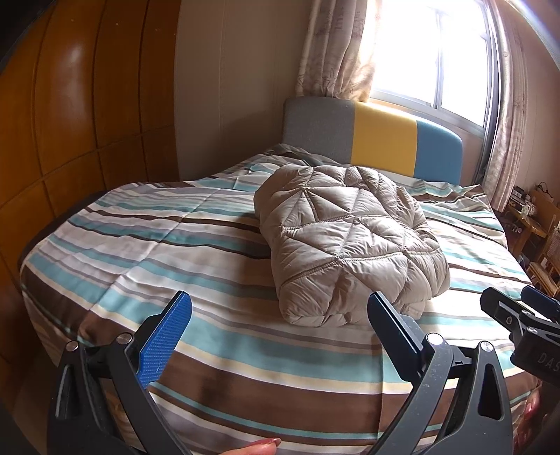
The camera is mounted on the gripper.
estimated depth of the headboard at <378, 140> = 0.994m
point-to-point distance the spot at pixel <433, 107>–the spot at pixel <444, 158> = 0.487m
measured depth of the spot at pixel <232, 297> = 0.310m
measured distance the spot at pixel <158, 127> to the bed at <140, 245> = 1.371m
the beige quilted jacket at <350, 245> depth value = 0.267m
